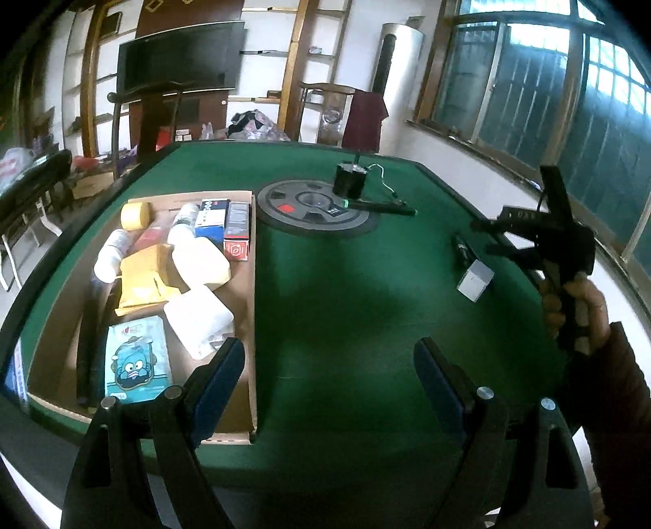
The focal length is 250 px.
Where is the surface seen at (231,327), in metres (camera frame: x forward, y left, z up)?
(0.183, 0.074, -0.040)

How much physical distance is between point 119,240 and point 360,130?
1283 millimetres

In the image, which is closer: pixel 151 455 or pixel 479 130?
pixel 151 455

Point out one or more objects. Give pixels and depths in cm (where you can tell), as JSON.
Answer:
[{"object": "box", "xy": [243, 309]}, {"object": "sachet", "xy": [136, 359], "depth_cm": 13.4}, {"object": "table", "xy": [346, 309], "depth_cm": 24.7}]

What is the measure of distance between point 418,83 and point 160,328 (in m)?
2.33

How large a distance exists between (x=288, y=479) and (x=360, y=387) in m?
0.09

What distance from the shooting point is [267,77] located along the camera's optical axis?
1598 millimetres

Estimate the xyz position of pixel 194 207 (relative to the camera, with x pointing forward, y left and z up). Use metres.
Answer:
(0.278, 0.167, 0.088)

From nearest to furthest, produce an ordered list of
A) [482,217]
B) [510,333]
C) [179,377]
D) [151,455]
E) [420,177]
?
[151,455], [179,377], [510,333], [482,217], [420,177]

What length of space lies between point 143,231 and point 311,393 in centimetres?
29.8

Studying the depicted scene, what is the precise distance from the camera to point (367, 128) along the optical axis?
1162mm

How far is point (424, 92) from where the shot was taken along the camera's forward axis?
5.050 feet

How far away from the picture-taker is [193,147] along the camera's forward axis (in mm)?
591

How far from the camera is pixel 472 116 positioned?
1287 millimetres

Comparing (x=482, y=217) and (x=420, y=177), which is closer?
(x=482, y=217)

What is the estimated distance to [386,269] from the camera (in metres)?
0.30

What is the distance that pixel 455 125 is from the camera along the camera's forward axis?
1.45 meters

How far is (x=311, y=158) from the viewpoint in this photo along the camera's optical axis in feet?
1.98
